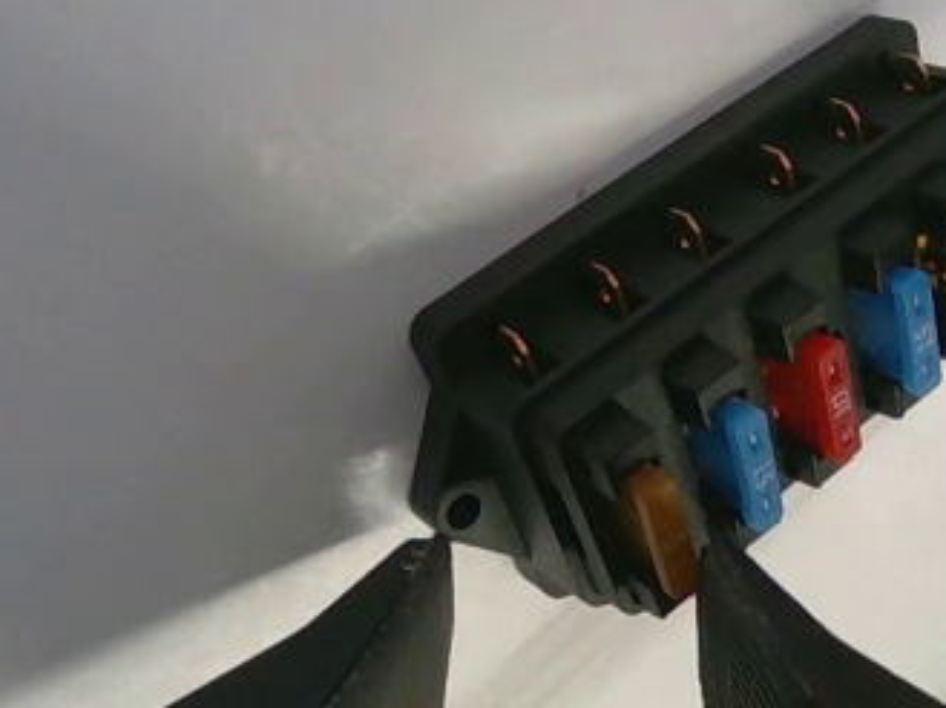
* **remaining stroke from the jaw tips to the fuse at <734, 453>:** 0.7 cm.
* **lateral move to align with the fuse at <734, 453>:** 2.7 cm right.
